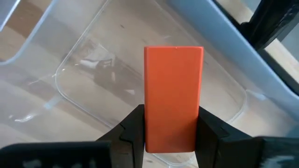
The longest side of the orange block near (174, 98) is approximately six centimetres.
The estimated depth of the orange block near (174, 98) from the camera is eight centimetres.
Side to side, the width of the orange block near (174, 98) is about three centimetres.
